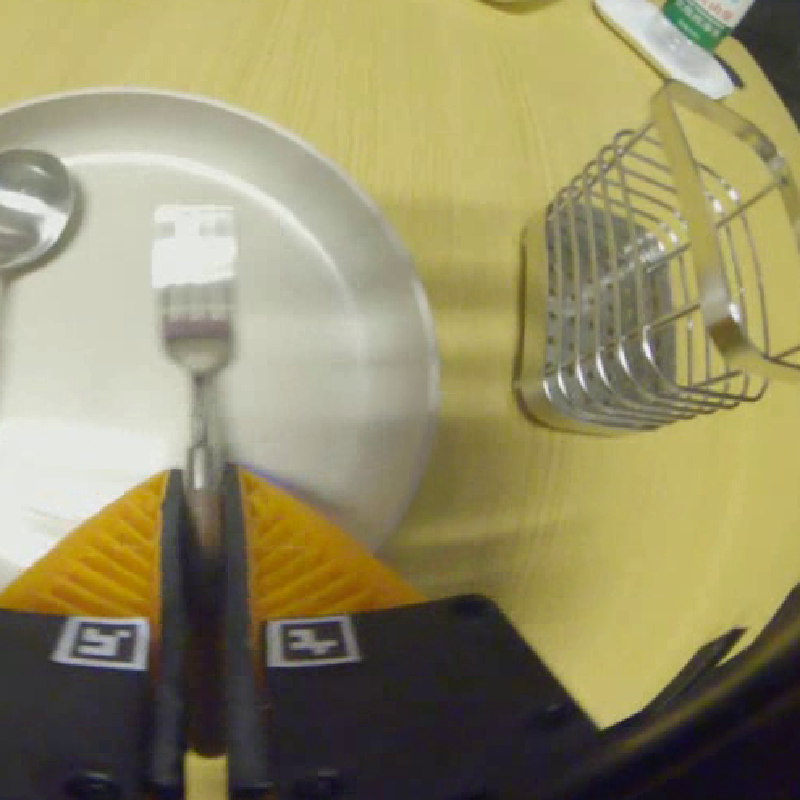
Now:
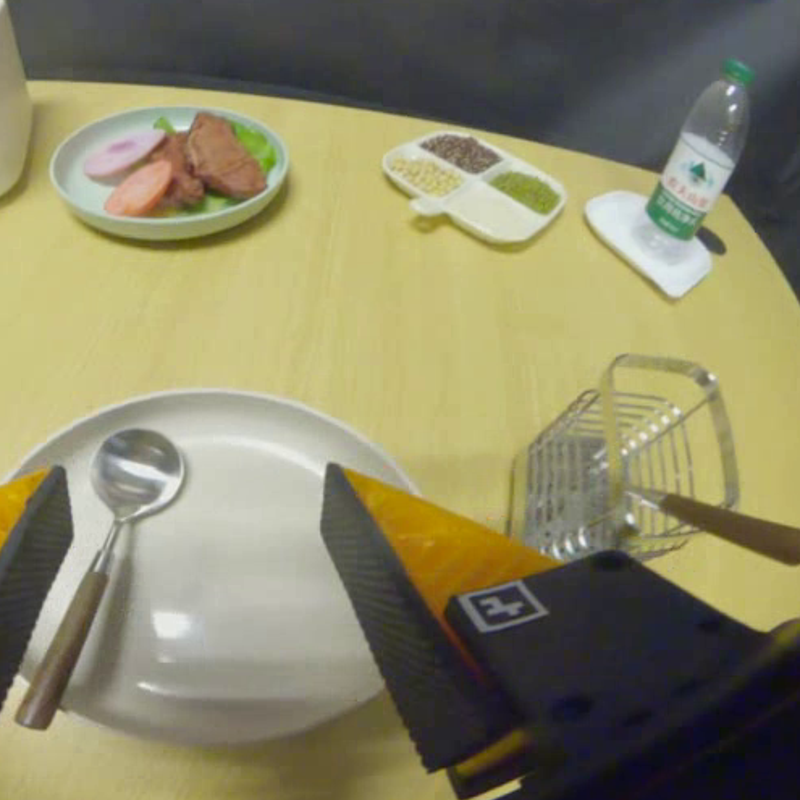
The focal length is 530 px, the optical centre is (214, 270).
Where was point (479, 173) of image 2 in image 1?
out of view
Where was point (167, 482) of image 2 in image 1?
[51, 217]
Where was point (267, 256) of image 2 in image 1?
out of view
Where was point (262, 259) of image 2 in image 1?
out of view
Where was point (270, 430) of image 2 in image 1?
[194, 145]
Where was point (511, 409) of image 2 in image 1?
[517, 163]
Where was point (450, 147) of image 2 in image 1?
out of view
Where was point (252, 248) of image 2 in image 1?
out of view
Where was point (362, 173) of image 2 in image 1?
out of view
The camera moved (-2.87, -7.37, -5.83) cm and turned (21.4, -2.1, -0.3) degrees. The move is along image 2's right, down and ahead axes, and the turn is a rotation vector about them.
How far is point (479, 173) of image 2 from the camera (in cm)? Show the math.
Same point in image 1: out of view, so can't triangulate
Estimated depth ≈ 48.2 cm
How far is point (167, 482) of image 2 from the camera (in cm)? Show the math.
Same point in image 1: (51, 217)
Lens distortion: too large to triangulate
Estimated depth ≈ 24.2 cm
